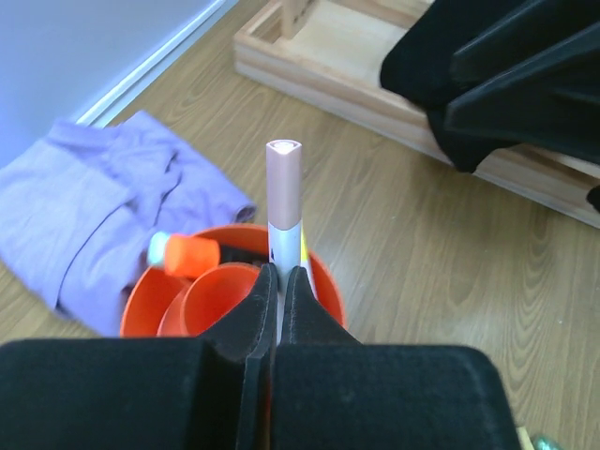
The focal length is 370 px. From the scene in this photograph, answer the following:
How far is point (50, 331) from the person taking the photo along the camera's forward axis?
32.3cm

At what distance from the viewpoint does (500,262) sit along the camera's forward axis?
39.1cm

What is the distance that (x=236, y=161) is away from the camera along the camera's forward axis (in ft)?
1.401

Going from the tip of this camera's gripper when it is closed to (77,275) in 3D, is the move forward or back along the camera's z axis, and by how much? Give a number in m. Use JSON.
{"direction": "forward", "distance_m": 0.151}

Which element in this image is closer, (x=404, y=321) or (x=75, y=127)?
(x=404, y=321)

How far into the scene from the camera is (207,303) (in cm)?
24.9

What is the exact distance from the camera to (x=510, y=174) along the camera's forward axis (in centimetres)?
41.9

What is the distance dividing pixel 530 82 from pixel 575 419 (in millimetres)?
335

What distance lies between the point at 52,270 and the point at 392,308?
1.009ft

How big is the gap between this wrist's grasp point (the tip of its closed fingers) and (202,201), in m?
0.238

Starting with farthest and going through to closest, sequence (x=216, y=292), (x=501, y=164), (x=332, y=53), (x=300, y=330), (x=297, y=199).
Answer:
(x=332, y=53), (x=501, y=164), (x=216, y=292), (x=297, y=199), (x=300, y=330)

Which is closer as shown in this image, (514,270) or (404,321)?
(404,321)

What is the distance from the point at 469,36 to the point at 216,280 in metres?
0.360

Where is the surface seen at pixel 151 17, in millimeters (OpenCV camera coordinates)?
(-202, -283, 485)

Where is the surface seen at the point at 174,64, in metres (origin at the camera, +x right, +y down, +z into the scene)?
(-0.175, -0.226, 0.499)

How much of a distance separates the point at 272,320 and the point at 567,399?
1.205ft

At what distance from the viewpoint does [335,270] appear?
0.371 meters

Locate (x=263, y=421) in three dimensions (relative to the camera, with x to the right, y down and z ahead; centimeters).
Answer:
(-0.7, 3.4, 6.5)

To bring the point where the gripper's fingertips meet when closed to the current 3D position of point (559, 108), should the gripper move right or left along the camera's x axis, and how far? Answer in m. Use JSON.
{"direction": "right", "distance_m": 0.099}

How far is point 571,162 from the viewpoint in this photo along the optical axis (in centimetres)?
37.5

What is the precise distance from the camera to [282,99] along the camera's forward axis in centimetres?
48.1

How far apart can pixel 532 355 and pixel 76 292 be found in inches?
16.25

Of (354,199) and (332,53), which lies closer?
(354,199)

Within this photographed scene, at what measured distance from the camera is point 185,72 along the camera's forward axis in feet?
1.613

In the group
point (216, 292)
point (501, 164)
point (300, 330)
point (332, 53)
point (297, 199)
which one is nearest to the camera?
point (300, 330)

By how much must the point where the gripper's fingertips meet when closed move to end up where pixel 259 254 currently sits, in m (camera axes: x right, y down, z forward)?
(-0.028, 0.001, 0.143)

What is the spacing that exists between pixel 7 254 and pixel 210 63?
0.338 meters
